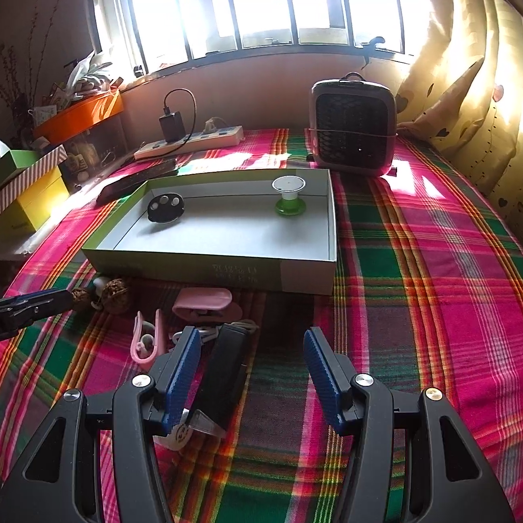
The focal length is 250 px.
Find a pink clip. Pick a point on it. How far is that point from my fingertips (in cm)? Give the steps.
Where the fingertips would meet: pixel (252, 338), depth ≈ 12.9 cm
Pink clip: pixel (196, 304), depth ≈ 16.5 cm
Forward = object depth − fingertip depth = 16.5 − 12.9 = 3.6 cm
Right of the fingertips ≈ -3.7 cm
Down from the fingertips ≈ -1.3 cm
Distance = √(forward² + right² + down²) = √(3.6² + (-3.7)² + (-1.3)²) = 5.3 cm
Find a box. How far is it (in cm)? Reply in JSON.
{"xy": [230, 238], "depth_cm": 24.2}
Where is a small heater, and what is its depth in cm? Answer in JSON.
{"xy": [353, 115], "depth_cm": 24.3}
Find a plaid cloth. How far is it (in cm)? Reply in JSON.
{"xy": [440, 300], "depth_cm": 15.6}
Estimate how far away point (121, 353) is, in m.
0.169
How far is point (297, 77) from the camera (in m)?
0.455
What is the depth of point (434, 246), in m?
0.195
